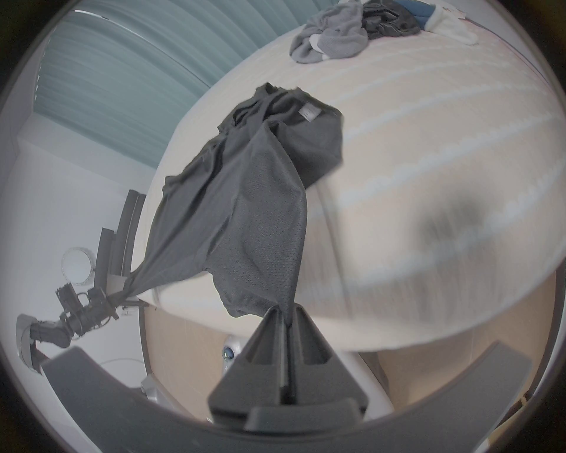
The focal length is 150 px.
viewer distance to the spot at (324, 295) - 12.7cm
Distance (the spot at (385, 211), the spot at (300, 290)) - 10.6cm
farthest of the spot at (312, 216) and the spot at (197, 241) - the spot at (197, 241)
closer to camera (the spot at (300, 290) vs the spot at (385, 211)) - the spot at (385, 211)
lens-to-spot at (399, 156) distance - 11.7cm
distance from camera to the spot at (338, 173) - 14.9cm
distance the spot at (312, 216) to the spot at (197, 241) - 18.8cm
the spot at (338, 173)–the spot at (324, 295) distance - 12.0cm
